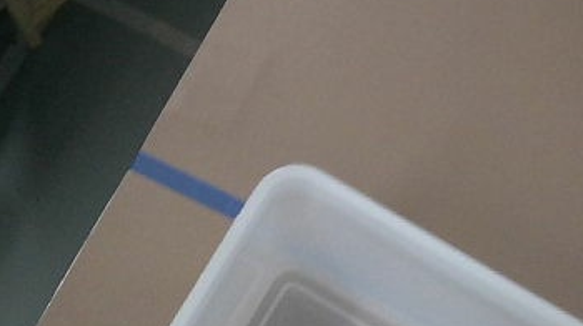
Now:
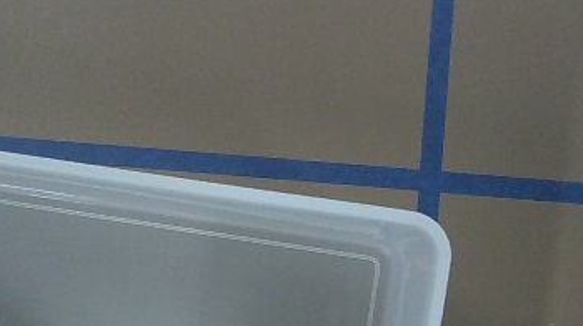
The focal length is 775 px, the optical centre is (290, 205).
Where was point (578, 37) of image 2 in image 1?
out of view
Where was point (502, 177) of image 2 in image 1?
out of view
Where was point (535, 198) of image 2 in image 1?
out of view
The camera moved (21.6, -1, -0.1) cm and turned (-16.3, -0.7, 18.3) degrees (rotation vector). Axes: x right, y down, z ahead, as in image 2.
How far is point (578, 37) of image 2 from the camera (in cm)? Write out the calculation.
Same point in image 1: out of view, so can't triangulate
Depth by eye ≈ 35.8 cm
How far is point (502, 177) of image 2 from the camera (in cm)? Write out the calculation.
Same point in image 1: out of view, so can't triangulate
Depth by eye ≈ 35.6 cm
